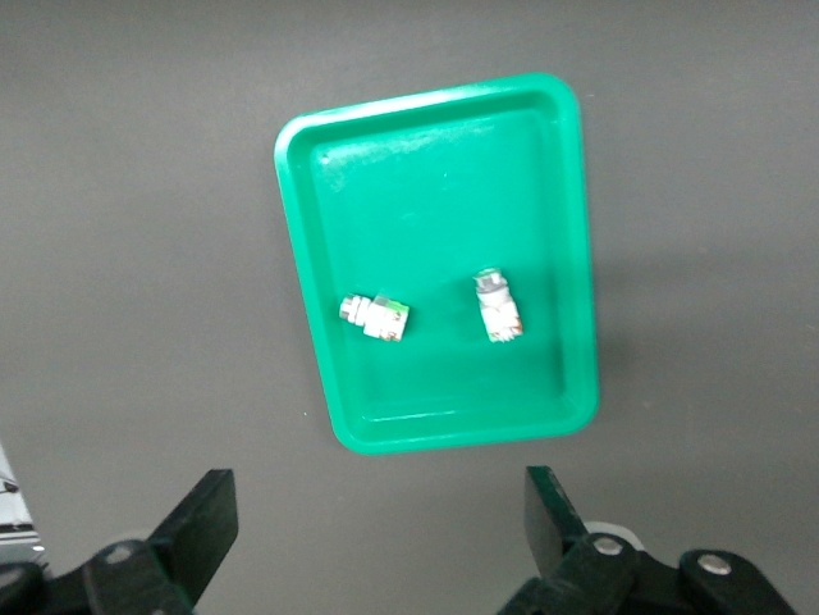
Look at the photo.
sideways and vertical correction to aim the gripper at the green tray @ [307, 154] (cm)? Round it. Answer in a sentence. In the plane at right angles to the fingers, the tool must move to align with the green tray by 9 centimetres to the left and 18 centimetres up.
Would a 10 centimetres advance of the TCP along its approach vector fall short of the green tray? True or false? True.
